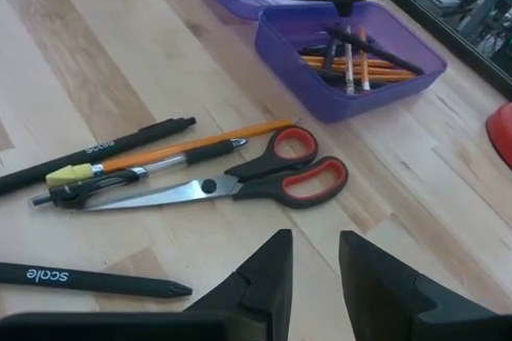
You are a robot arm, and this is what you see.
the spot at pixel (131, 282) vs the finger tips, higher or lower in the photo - lower
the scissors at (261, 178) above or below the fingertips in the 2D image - above
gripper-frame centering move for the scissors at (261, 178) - left 1.2 inches and down 1.2 inches
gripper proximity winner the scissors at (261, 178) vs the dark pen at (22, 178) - the scissors
